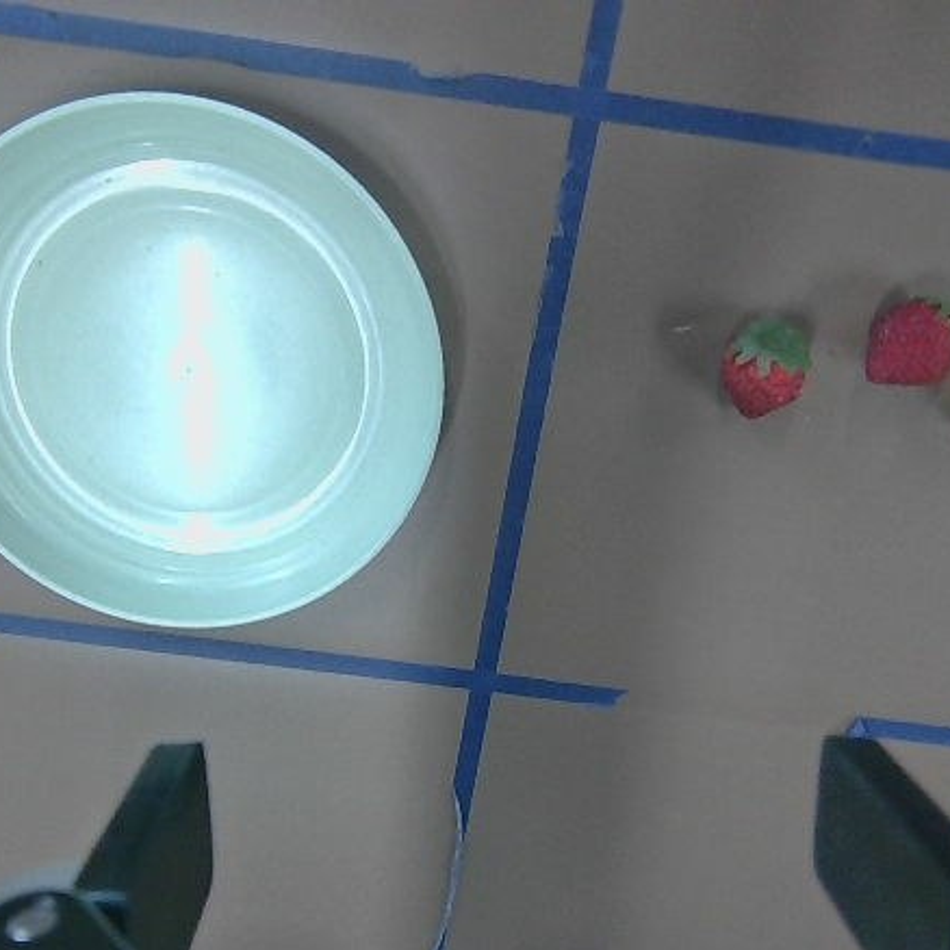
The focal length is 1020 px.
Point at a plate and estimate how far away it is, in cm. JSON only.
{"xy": [172, 369], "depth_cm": 38.4}
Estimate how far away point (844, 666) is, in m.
0.439
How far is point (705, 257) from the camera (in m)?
0.373
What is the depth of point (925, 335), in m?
0.357
